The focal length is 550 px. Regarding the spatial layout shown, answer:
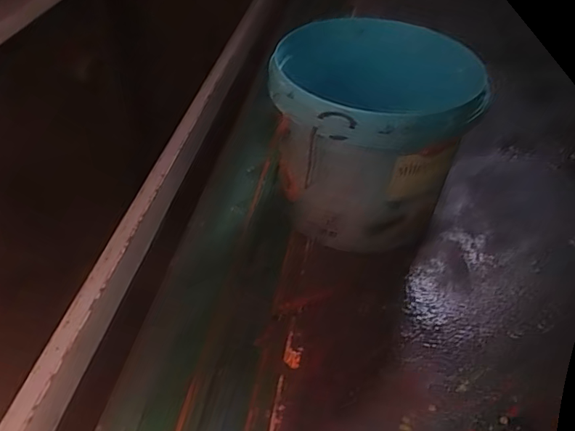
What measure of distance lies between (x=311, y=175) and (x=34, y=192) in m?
1.210

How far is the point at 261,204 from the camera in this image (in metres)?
0.560

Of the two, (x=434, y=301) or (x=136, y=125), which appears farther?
(x=136, y=125)

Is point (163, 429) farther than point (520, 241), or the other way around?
point (520, 241)

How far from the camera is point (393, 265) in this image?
0.499 metres

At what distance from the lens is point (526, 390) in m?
0.411

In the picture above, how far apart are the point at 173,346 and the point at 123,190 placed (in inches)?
43.74

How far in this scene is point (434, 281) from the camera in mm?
489

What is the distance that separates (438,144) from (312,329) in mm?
180

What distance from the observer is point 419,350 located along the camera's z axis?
0.436m

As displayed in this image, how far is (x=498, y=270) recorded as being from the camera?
20.07 inches

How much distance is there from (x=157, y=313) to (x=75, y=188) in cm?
111.6

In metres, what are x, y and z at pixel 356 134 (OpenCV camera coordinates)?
(0.052, -0.061, 0.411)

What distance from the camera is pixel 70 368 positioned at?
38.4 centimetres

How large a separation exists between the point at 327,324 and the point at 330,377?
4.9 centimetres

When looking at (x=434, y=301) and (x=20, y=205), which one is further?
(x=20, y=205)

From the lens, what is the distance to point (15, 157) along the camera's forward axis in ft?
4.680

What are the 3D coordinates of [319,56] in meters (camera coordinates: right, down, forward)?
(0.030, -0.151, 0.518)

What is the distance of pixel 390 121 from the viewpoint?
0.400 meters

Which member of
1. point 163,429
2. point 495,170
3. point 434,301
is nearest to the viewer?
point 163,429

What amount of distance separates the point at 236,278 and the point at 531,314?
0.256 meters

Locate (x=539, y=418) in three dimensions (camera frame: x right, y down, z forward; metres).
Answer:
(0.183, 0.147, 0.395)

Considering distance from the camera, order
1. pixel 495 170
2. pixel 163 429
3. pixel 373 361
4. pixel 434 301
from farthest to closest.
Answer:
pixel 495 170 → pixel 434 301 → pixel 373 361 → pixel 163 429
